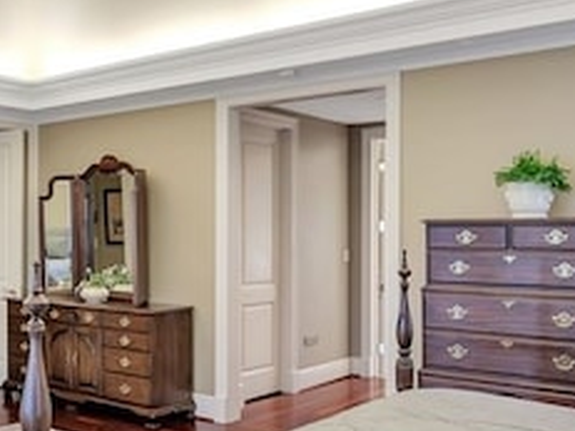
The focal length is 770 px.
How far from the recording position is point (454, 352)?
3.95 meters

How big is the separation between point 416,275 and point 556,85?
4.07ft

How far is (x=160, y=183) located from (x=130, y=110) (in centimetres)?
64

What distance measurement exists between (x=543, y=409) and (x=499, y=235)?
4.13 ft

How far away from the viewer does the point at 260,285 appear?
6.04 m

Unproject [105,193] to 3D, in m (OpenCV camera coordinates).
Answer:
(-1.43, -0.17, 5.90)

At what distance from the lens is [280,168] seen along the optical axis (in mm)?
6444

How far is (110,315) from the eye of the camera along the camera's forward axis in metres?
5.33

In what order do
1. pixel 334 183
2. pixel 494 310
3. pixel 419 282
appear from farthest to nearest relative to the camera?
pixel 334 183
pixel 419 282
pixel 494 310

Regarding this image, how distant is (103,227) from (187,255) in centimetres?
78

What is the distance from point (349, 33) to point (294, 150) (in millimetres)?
2068

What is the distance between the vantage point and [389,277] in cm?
477

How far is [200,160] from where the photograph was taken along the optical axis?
18.3ft

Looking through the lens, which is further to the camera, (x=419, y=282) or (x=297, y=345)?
(x=297, y=345)

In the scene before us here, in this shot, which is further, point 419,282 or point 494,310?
point 419,282

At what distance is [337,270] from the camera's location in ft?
23.4

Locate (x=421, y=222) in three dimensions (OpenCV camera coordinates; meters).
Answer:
(0.71, 0.05, 4.55)

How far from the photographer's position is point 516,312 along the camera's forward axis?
3824mm

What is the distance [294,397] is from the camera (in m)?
6.26

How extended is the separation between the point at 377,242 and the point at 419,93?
9.12ft

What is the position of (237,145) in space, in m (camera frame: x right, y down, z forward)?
(-0.38, -0.49, 5.53)

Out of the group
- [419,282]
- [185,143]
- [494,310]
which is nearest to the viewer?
[494,310]

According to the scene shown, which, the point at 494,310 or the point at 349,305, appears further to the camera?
the point at 349,305
